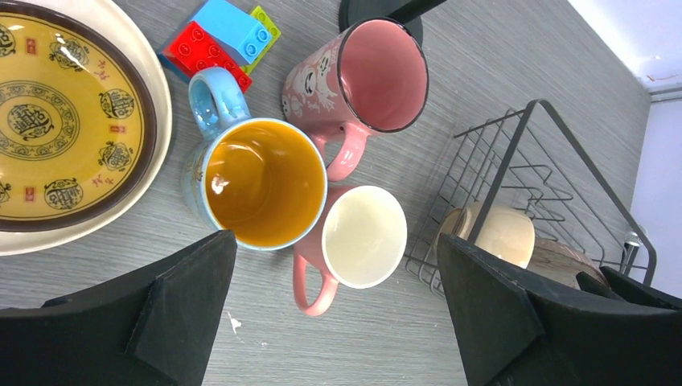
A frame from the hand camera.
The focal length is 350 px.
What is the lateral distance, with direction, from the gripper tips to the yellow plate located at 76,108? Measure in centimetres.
Left 19 centimeters
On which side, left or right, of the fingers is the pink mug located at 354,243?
Right
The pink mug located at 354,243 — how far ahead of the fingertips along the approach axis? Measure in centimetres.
8 centimeters
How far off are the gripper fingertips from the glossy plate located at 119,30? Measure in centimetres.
25 centimeters
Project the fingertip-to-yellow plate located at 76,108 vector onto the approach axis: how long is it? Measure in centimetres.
13 centimeters
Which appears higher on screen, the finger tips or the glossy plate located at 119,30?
The glossy plate located at 119,30
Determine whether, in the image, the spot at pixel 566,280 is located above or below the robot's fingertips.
Below
